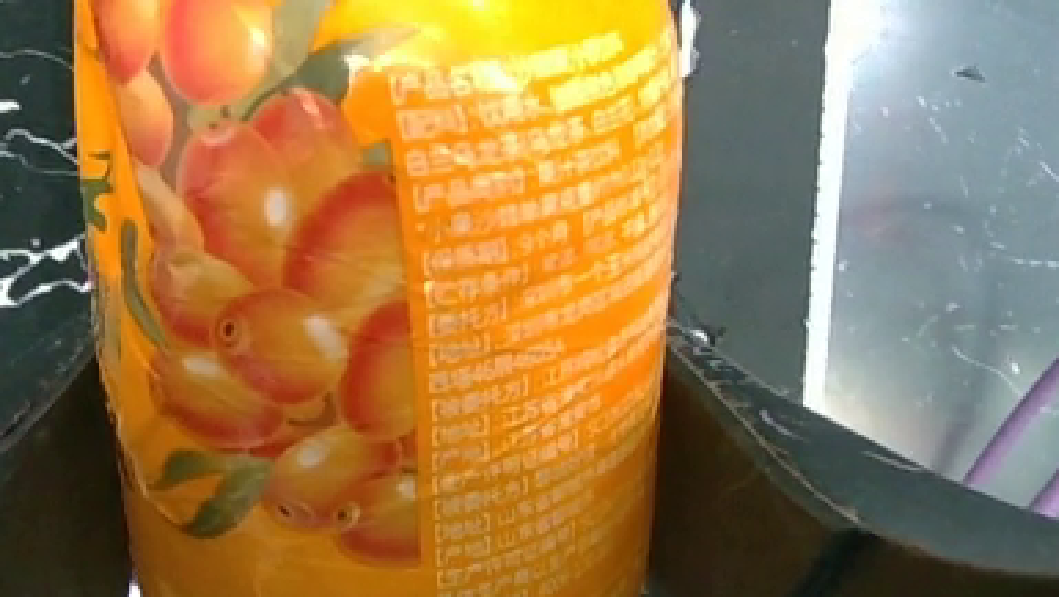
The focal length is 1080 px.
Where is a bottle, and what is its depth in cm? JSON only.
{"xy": [380, 89], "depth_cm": 7.9}
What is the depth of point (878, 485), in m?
0.083
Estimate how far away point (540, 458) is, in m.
0.097
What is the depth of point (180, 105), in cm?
8.3
